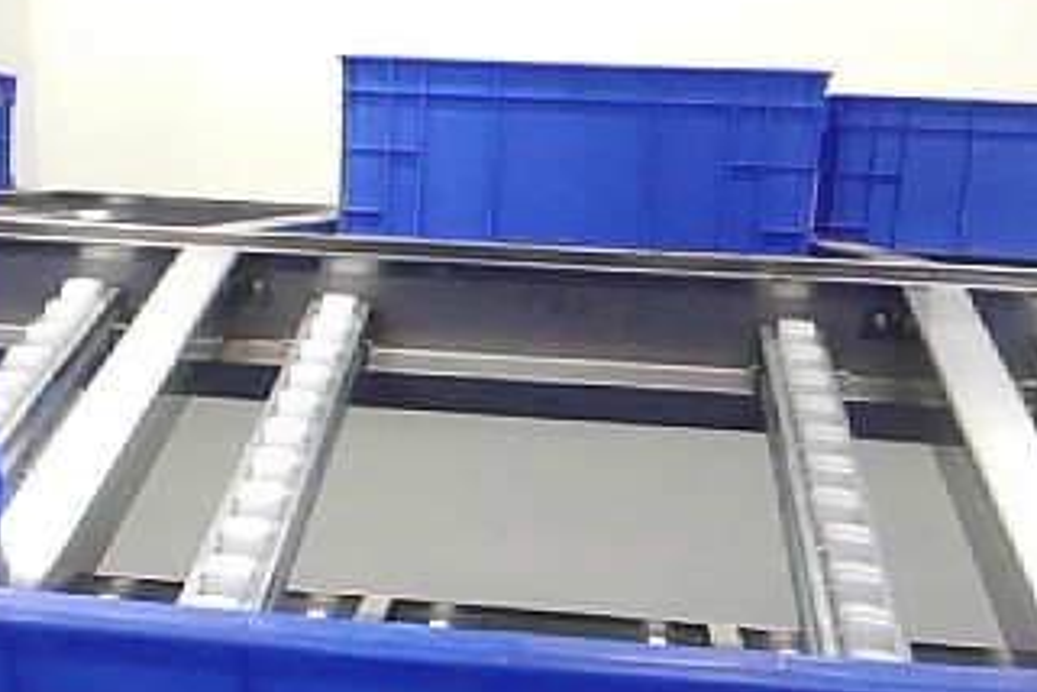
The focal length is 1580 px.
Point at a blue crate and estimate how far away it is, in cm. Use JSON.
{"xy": [460, 147], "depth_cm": 130.8}
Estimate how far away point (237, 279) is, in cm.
101.2
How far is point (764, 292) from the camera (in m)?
0.982
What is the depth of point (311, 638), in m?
0.401
